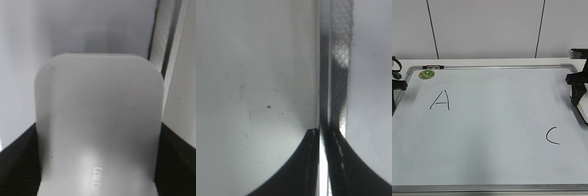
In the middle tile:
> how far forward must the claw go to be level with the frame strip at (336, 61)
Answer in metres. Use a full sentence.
The remaining forward travel before the fingers are even with the frame strip at (336, 61) is 0.008 m.
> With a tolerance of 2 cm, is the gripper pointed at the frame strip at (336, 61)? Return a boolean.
False
